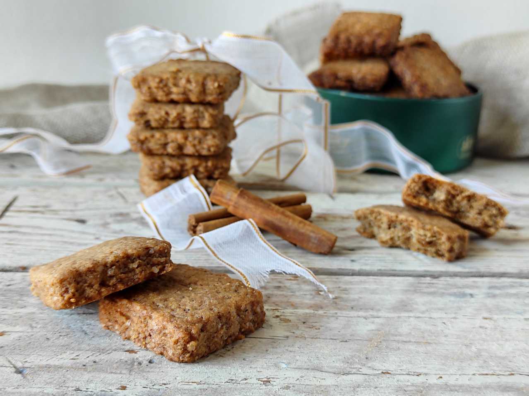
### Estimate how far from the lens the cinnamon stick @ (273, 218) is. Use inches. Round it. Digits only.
18

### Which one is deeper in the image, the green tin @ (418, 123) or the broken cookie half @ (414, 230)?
green tin

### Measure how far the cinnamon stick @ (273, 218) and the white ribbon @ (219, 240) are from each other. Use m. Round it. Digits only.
0.03

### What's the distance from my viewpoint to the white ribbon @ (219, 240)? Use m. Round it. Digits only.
0.44

